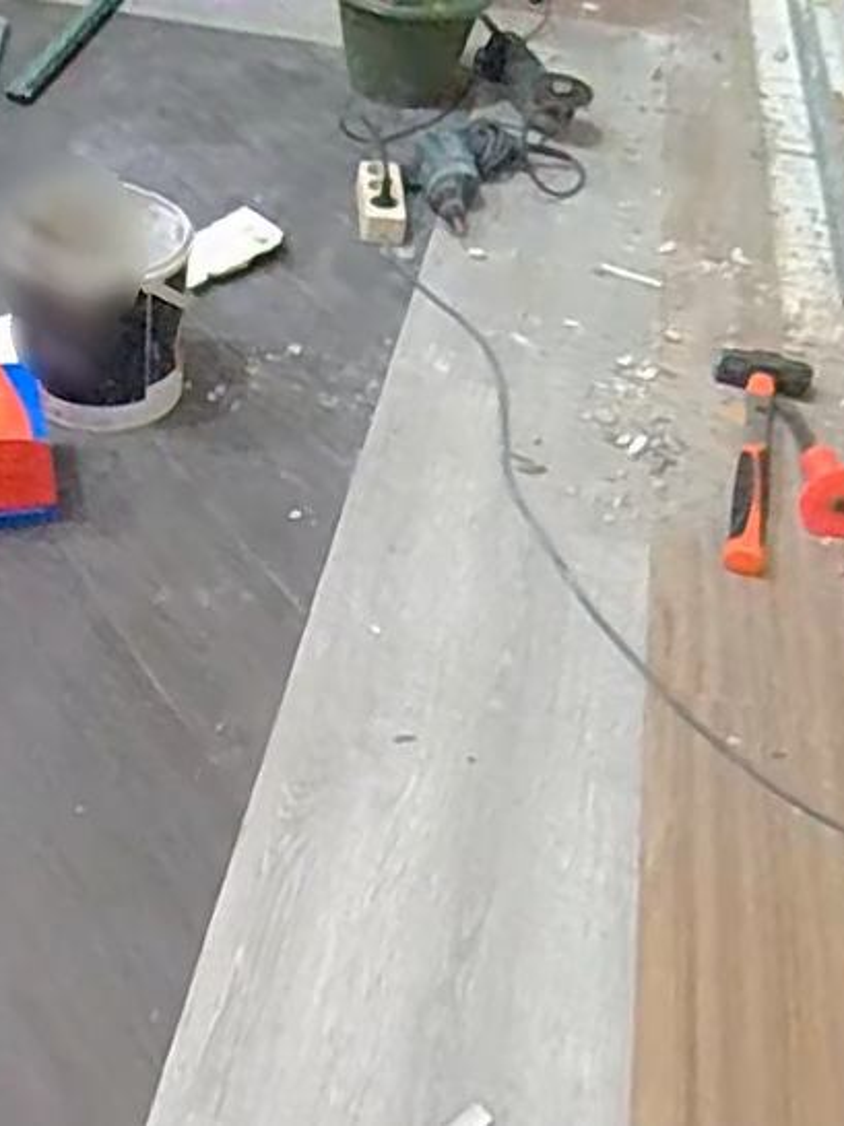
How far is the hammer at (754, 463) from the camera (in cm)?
127.1
